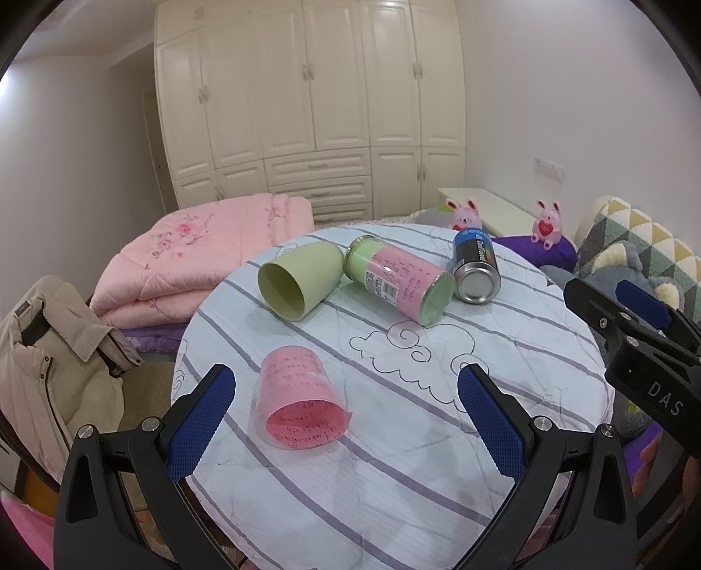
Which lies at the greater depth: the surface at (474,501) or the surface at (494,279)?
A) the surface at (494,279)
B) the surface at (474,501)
A
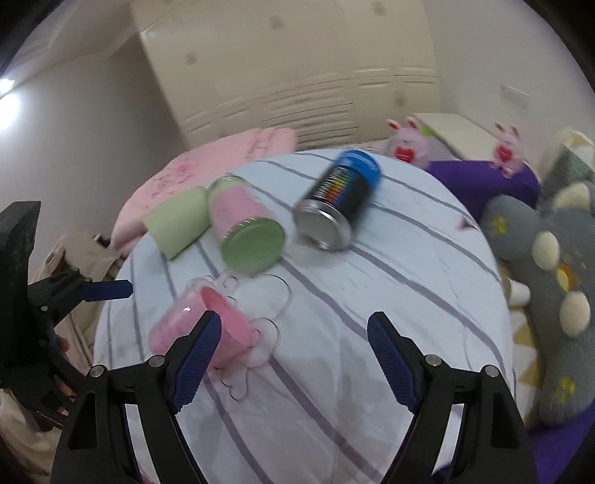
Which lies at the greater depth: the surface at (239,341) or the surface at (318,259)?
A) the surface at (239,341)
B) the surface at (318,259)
B
